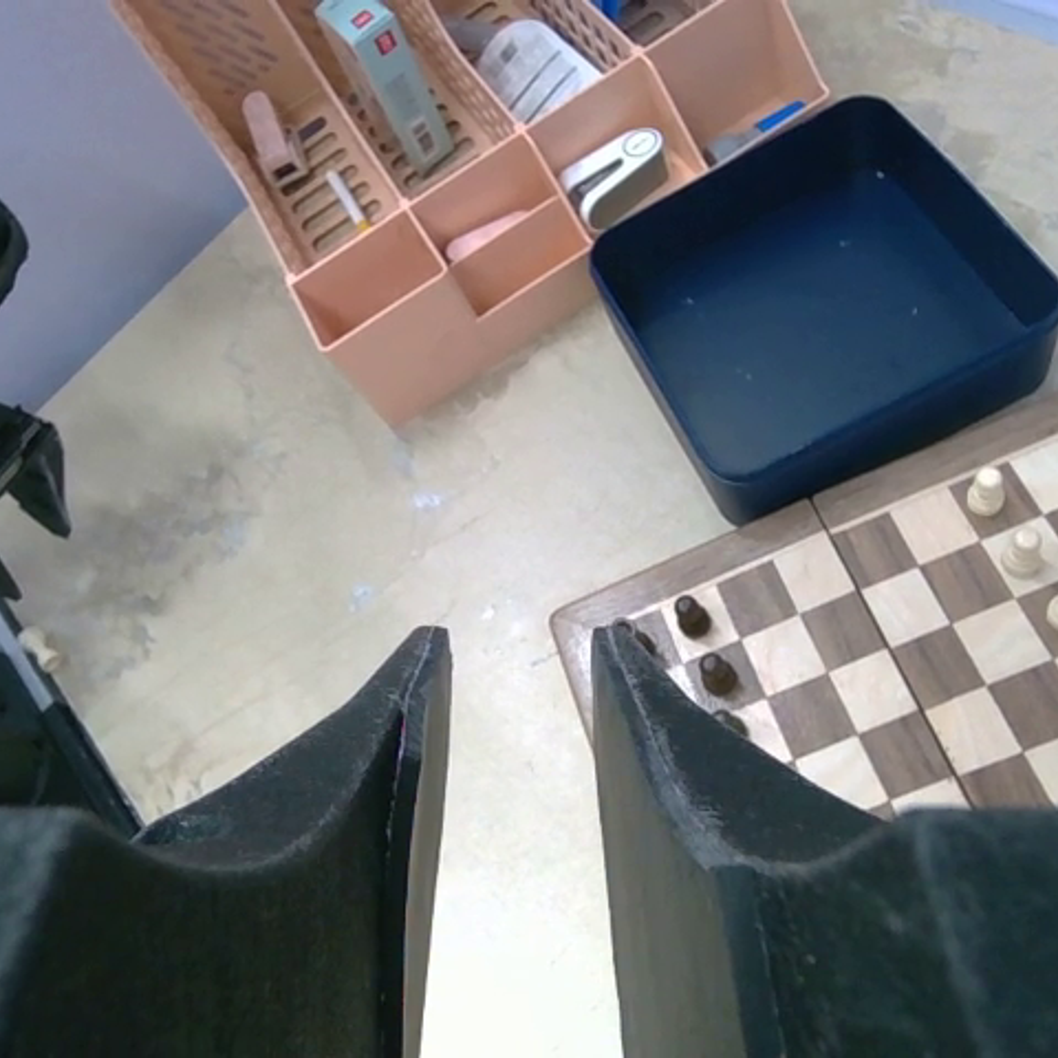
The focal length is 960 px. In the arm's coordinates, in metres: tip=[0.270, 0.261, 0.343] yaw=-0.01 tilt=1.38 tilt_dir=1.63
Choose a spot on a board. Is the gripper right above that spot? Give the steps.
Board: pixel (911, 695)
Spot straight below the gripper: (772, 898)
Offset right in the image: about 0.072 m
Offset up in the image: about 0.079 m
Image right, in the arm's axes = (cos(yaw), sin(yaw)) = (cos(-0.01), sin(-0.01)) = (1.000, -0.010)
Image up, in the arm's axes = (-sin(yaw), cos(yaw)) = (0.010, 1.000)
Move = offset right * image right + offset up * image up = 0.072 * (1.000, -0.010) + 0.079 * (0.010, 1.000) = (0.073, 0.078) m
Goal = tip + move = (0.270, 0.261) + (0.073, 0.078) = (0.343, 0.339) m
Distance to move = sqrt(0.073^2 + 0.078^2) = 0.107 m
Lined up (within 0.02 m)? 0.107 >= 0.02, so no
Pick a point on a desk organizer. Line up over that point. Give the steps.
Desk organizer: pixel (417, 320)
Spot straight below the gripper: (772, 898)
Offset right in the image: about -0.152 m
Offset up in the image: about 0.305 m
Image right, in the arm's axes = (cos(yaw), sin(yaw)) = (cos(-0.01), sin(-0.01)) = (1.000, -0.010)
Image up, in the arm's axes = (-sin(yaw), cos(yaw)) = (0.010, 1.000)
Move = offset right * image right + offset up * image up = -0.152 * (1.000, -0.010) + 0.305 * (0.010, 1.000) = (-0.149, 0.307) m
Goal = tip + move = (0.270, 0.261) + (-0.149, 0.307) = (0.121, 0.568) m
Distance to move = sqrt((-0.149)^2 + 0.307^2) = 0.341 m
Lined up to begin with (within 0.02 m)? 0.341 >= 0.02, so no
